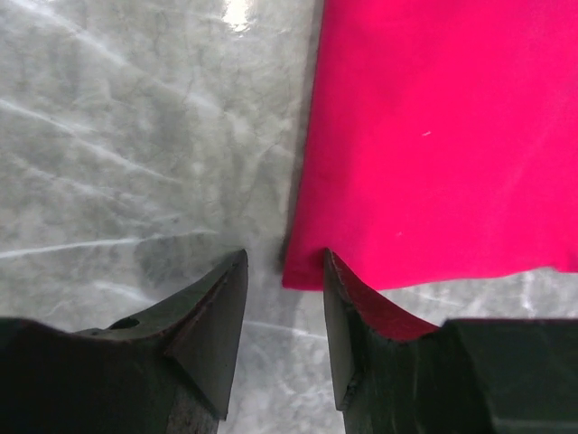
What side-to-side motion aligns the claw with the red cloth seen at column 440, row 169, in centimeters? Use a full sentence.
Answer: The side-to-side move that centers the gripper on the red cloth seen at column 440, row 169 is 7.1 centimeters right.
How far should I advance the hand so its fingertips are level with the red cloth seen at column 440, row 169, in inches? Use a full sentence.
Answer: The red cloth seen at column 440, row 169 lies ahead of the gripper tips, along the gripper axis, by 1.6 inches.
